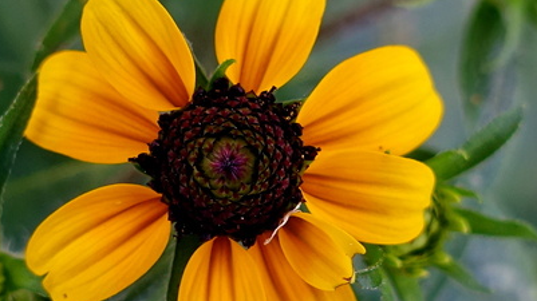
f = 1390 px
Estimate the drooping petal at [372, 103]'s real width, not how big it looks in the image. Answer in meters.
Measured across, the drooping petal at [372, 103] comes to 0.009 meters.
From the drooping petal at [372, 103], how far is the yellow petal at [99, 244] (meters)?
The estimated distance from the yellow petal at [99, 244] to the drooping petal at [372, 103] is 0.027 meters.
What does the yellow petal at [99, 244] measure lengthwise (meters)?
Based on the photo, the length of the yellow petal at [99, 244] is estimated at 0.013 meters.
